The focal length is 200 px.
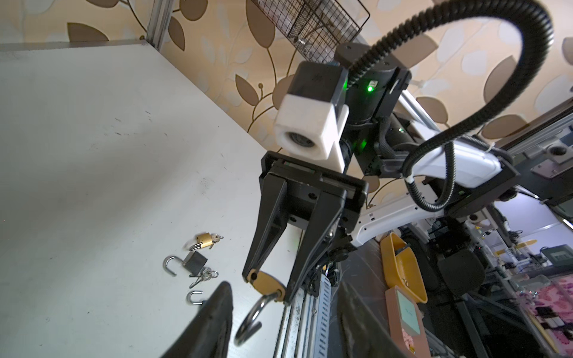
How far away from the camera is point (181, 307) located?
1.062 feet

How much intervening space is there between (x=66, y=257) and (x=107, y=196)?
0.098m

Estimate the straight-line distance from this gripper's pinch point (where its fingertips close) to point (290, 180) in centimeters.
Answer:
9.0

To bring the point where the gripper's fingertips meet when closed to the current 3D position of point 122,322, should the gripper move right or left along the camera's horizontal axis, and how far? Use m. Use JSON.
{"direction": "left", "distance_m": 0.225}

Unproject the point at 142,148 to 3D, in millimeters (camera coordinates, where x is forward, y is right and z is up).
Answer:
(427, -308, 61)

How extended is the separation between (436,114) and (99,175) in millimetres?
831

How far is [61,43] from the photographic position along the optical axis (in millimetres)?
452

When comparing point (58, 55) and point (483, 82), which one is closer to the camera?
point (58, 55)

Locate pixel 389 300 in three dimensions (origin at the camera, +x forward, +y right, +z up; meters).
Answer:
(0.663, 0.346, -0.381)

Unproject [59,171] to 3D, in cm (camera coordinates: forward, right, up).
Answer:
(31.9, -36.4, 1.1)

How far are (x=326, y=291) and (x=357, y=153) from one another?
1.379 feet

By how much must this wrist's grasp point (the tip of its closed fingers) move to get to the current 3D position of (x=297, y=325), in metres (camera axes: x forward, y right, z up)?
(0.338, 0.026, -0.246)

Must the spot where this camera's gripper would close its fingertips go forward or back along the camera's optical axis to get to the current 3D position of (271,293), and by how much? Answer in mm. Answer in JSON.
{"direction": "forward", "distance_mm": 45}

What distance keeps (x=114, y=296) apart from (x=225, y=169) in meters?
0.330

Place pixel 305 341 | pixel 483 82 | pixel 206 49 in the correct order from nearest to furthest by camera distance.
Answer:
pixel 305 341
pixel 483 82
pixel 206 49

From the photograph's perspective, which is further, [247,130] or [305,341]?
[247,130]

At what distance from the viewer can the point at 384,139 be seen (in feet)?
0.750

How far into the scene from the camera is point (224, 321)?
82 millimetres

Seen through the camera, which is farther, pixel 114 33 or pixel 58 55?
pixel 114 33

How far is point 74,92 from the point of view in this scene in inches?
15.76

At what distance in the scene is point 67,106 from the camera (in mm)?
379

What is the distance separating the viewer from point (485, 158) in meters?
0.308

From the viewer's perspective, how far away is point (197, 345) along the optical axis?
2.37 inches

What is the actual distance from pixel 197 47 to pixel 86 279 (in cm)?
66.7

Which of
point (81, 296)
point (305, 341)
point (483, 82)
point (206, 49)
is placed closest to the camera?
point (81, 296)

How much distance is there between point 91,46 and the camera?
492 mm

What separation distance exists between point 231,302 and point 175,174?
420mm
